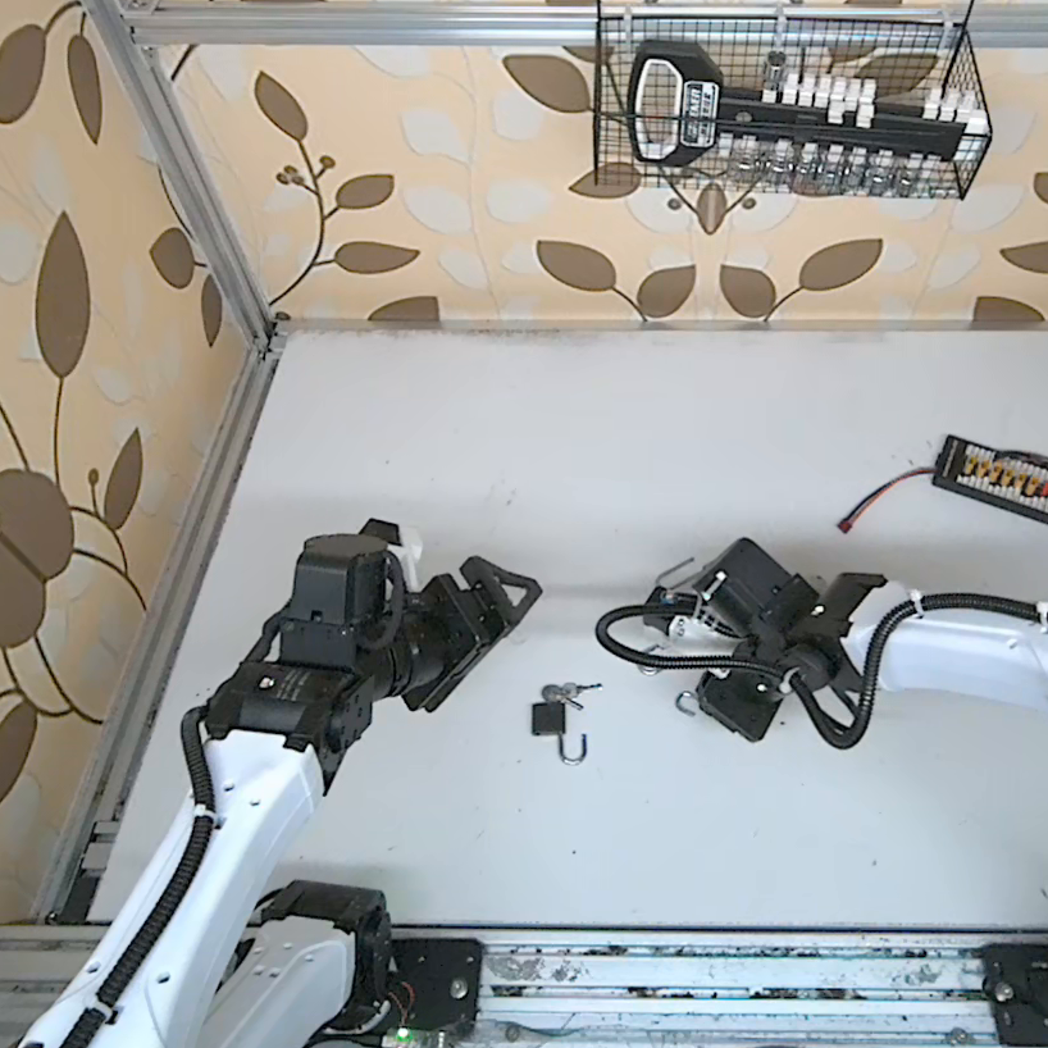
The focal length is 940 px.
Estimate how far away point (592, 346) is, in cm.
122.4
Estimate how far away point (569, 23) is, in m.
0.925
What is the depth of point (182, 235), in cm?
111.0
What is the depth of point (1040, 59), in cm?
98.3
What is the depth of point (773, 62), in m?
0.820
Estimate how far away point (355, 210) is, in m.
1.134
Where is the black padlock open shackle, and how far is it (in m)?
(547, 718), 0.899 m
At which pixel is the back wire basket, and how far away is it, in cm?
(810, 86), 83.2 cm
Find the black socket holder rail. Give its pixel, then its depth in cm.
(682, 98), 85.1 cm
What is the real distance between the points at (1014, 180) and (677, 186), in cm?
39.1
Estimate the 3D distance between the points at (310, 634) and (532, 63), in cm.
64.1
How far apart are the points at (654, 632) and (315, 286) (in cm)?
68.5
